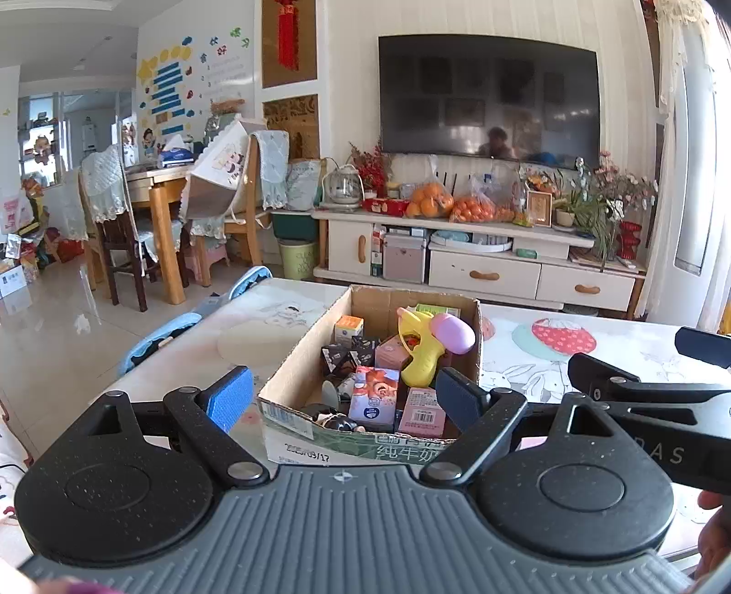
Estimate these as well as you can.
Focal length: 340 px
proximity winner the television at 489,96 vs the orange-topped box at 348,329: orange-topped box
